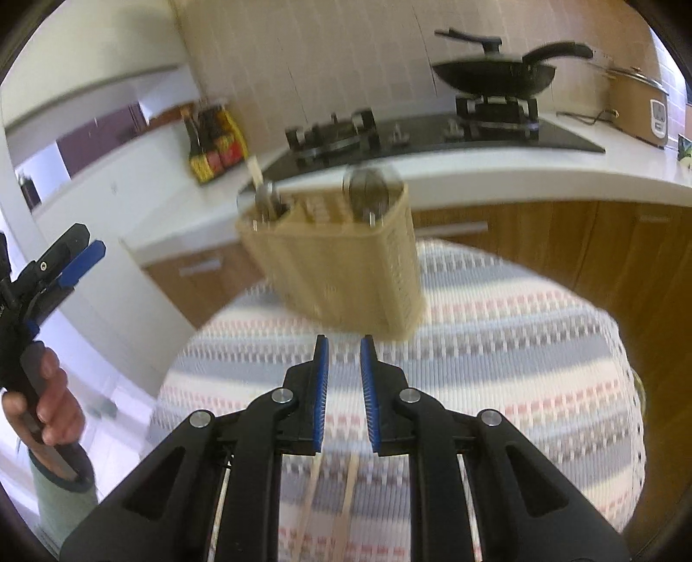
the beige slotted utensil holder at (342, 268) depth value = 0.223 metres.
distance the black wok at (493, 76) to the beige slotted utensil holder at (342, 268) = 0.498 metres.
real distance the striped cloth at (519, 346) to the spot at (357, 54) = 0.889 metres.
the black wok at (493, 76) compared to the striped cloth at (519, 346), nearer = The striped cloth.
